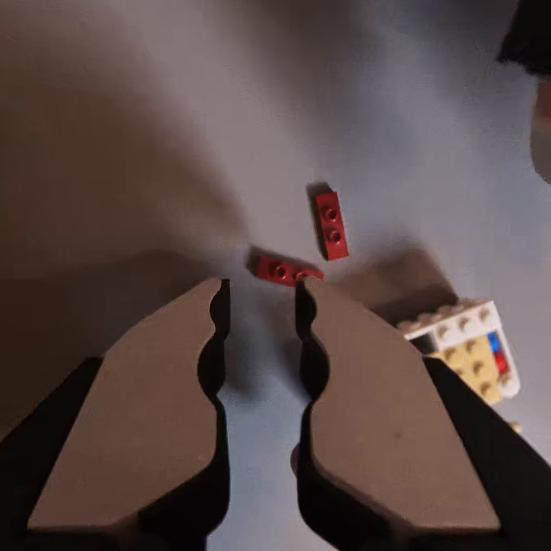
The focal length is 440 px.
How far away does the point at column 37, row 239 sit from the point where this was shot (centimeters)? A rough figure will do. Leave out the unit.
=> 15
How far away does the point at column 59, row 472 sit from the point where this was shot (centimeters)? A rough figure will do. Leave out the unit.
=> 7
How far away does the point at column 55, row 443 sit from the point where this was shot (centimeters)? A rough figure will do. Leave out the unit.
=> 7
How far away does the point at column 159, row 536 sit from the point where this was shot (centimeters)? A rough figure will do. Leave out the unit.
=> 6
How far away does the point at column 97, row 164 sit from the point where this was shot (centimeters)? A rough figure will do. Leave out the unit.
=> 16
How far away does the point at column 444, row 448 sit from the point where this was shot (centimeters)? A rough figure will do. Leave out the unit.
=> 7
